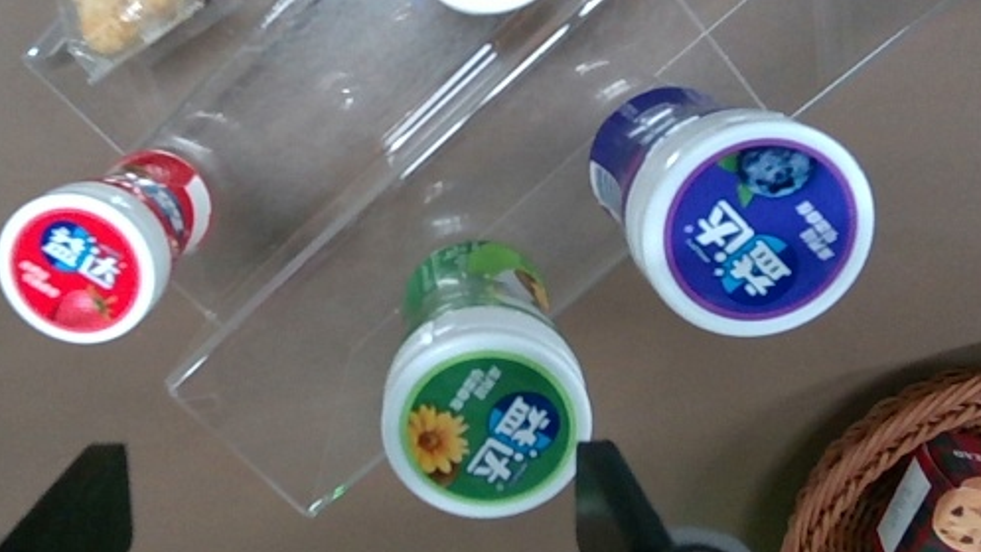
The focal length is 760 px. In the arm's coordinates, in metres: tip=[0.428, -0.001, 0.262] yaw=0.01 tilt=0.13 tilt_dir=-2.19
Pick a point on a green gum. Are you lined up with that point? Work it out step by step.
Green gum: pixel (484, 403)
Spot straight below the gripper: (427, 173)
Gap right in the image ≈ 0.026 m
Gap up in the image ≈ -0.012 m
Image right, in the arm's axes = (cos(yaw), sin(yaw)) = (cos(0.01), sin(0.01)) = (1.000, 0.010)
Image up, in the arm's axes = (-sin(yaw), cos(yaw)) = (-0.010, 1.000)
Move = gap right · image right + gap up · image up = 0.026 · (1.000, 0.010) + (-0.012) · (-0.010, 1.000) = (0.026, -0.012) m
Target = tip + move = (0.428, -0.001) + (0.026, -0.012) = (0.454, -0.013) m
Distance to move = √(0.026² + (-0.012)²) = 0.029 m
Lined up (within 0.02 m)? 0.029 ≥ 0.02, so no
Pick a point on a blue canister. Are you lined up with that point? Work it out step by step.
Blue canister: pixel (745, 221)
Spot straight below the gripper: (427, 173)
Gap right in the image ≈ 0.087 m
Gap up in the image ≈ 0.036 m, ignoring height (the point only appears below the landing spot because of the viewpoint)
Image right, in the arm's axes = (cos(yaw), sin(yaw)) = (cos(0.01), sin(0.01)) = (1.000, 0.010)
Image up, in the arm's axes = (-sin(yaw), cos(yaw)) = (-0.010, 1.000)
Move = gap right · image right + gap up · image up = 0.087 · (1.000, 0.010) + 0.036 · (-0.010, 1.000) = (0.087, 0.037) m
Target = tip + move = (0.428, -0.001) + (0.087, 0.037) = (0.515, 0.036) m
Distance to move = √(0.087² + 0.037²) = 0.095 m
Lined up (within 0.02 m)? 0.095 ≥ 0.02, so no
